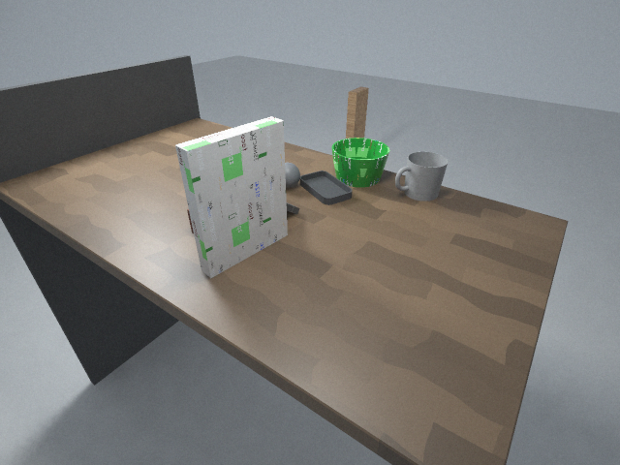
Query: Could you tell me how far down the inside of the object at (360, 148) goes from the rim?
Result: approx. 7 centimeters
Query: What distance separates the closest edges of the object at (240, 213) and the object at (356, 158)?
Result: approx. 22 centimeters
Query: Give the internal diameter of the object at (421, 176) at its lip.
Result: approx. 8 centimeters
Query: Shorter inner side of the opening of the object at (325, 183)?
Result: approx. 7 centimeters
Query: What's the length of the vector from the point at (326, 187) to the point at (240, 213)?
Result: approx. 31 centimeters
